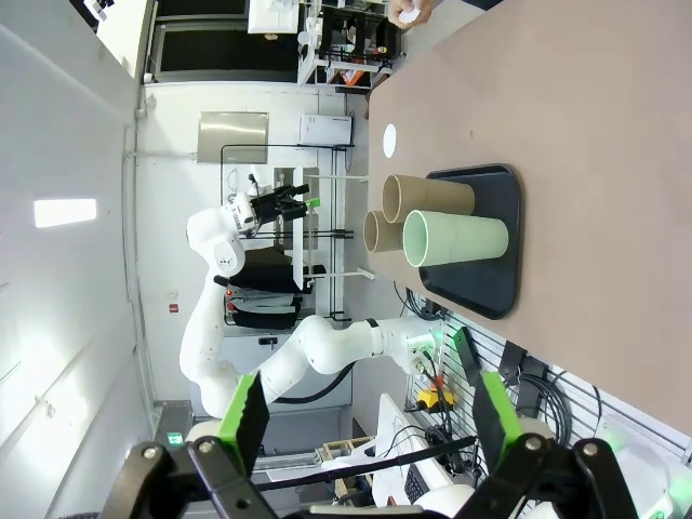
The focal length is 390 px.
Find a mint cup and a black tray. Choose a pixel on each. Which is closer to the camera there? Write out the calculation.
Mint cup: at (438, 238), depth ≈ 55.0 cm
Black tray: at (483, 285), depth ≈ 67.2 cm
Compare the depths: 55.0 < 67.2
Answer: mint cup
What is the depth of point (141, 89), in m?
3.812
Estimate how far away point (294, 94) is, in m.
4.202
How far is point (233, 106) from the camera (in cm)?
408.2
